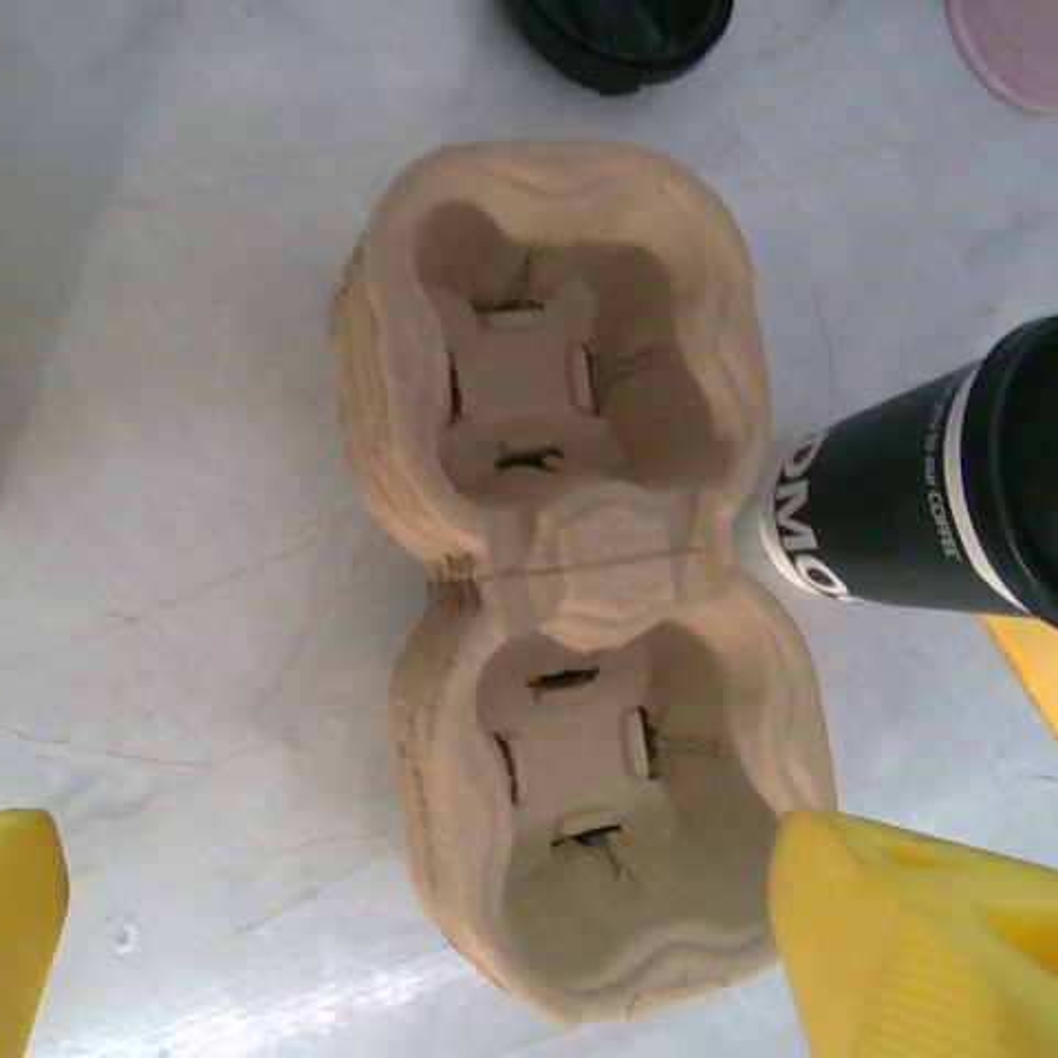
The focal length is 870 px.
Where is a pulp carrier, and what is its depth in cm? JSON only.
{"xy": [589, 560], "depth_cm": 20.7}
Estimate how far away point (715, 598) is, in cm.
22.1
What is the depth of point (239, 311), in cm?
27.7
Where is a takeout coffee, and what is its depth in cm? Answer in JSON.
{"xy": [964, 497], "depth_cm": 22.5}
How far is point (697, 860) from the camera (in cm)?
23.2
